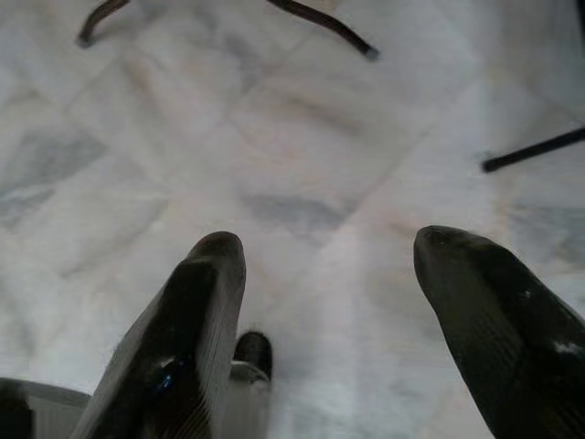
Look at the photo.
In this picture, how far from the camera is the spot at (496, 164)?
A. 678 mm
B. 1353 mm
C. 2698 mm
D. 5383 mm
A
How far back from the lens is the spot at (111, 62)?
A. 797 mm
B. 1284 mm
A
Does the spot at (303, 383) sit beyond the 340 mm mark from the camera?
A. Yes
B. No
A
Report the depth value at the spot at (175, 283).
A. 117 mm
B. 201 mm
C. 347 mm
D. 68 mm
D
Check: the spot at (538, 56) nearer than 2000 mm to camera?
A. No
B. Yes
B
